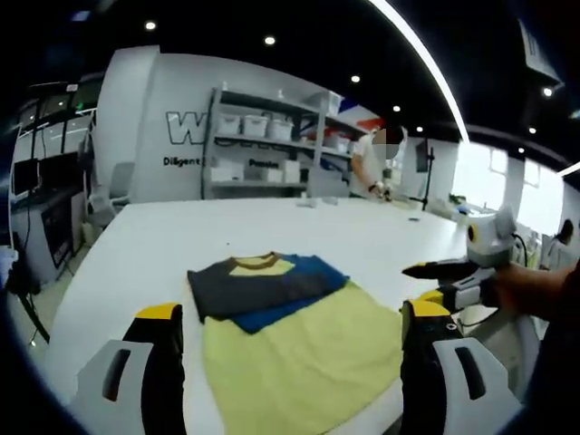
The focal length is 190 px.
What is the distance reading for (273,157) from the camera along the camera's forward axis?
3004 mm

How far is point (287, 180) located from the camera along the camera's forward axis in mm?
2633

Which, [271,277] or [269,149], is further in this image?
[269,149]

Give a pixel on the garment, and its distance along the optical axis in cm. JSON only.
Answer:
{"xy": [290, 349], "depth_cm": 24.2}

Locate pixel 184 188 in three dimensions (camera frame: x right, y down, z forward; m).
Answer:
(-1.520, -0.381, 2.347)

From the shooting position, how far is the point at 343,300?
369mm

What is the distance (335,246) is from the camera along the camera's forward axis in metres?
0.636

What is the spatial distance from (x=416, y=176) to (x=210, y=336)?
561.7cm

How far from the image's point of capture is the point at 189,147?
87.57 inches

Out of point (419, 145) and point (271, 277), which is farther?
point (419, 145)

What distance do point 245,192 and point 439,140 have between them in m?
5.460

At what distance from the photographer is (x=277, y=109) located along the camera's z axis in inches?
99.68

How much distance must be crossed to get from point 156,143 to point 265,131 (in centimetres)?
150.2

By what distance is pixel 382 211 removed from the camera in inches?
52.08

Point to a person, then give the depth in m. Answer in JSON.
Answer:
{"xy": [376, 163], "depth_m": 1.644}

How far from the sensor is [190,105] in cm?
202.5

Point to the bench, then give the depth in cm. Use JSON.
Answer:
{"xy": [181, 240], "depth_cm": 52.9}

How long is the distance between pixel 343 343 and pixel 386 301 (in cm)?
17.1

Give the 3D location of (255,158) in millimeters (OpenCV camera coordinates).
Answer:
(-599, -897, 2833)

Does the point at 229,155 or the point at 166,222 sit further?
the point at 229,155
